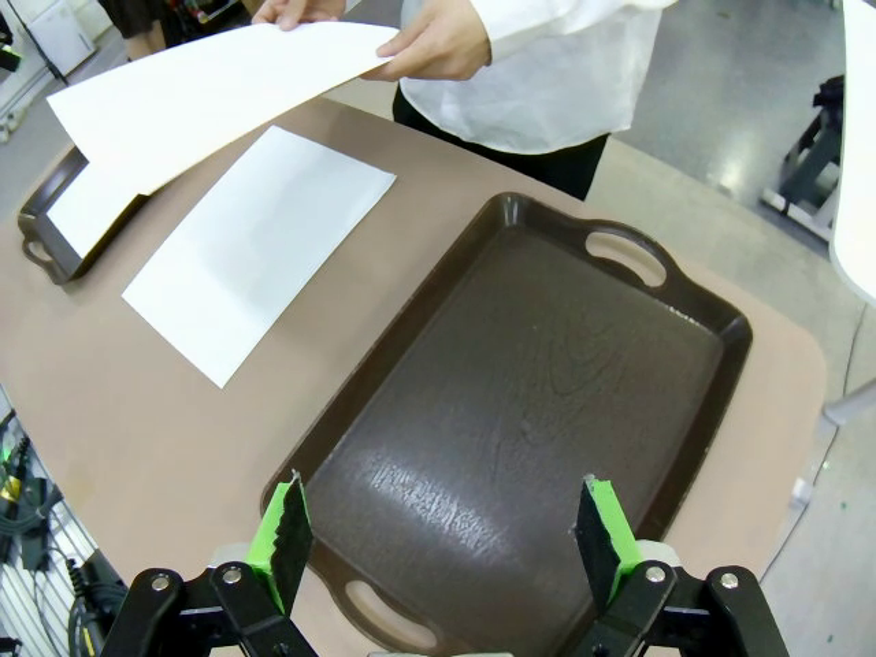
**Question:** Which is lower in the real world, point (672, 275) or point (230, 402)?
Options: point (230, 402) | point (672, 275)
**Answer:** point (230, 402)

